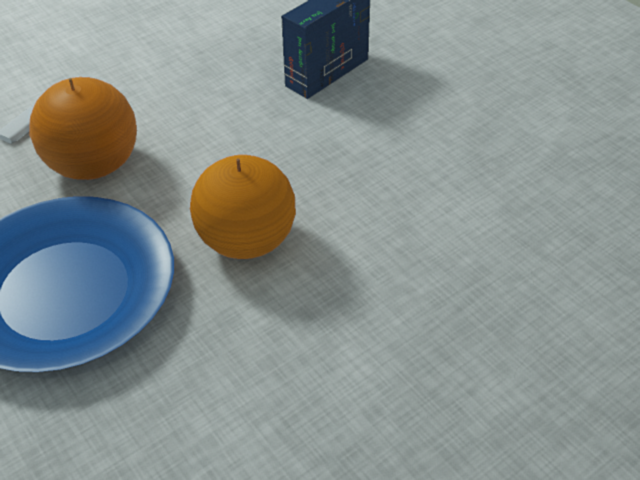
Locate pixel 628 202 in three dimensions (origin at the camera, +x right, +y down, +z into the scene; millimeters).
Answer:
(239, -29, 660)

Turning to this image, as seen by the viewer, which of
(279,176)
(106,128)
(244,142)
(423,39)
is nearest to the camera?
(279,176)

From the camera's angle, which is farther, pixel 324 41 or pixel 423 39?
pixel 423 39

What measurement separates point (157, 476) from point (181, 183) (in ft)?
0.837

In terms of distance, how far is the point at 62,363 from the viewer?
1.780 feet

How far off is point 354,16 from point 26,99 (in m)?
0.301

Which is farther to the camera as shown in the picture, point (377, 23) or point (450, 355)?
point (377, 23)

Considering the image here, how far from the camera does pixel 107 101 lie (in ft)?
2.112

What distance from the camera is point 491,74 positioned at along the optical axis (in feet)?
2.541

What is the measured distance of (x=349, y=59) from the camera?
0.768 meters

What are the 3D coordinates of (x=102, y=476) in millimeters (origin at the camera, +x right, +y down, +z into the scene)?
(-130, 141, 508)

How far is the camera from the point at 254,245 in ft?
1.931

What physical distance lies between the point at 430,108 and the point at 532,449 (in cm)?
33.3

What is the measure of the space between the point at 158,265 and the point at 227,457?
155 mm

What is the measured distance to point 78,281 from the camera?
607 mm

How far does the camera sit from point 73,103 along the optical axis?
63.4 cm

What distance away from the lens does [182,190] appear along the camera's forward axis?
67.5 centimetres
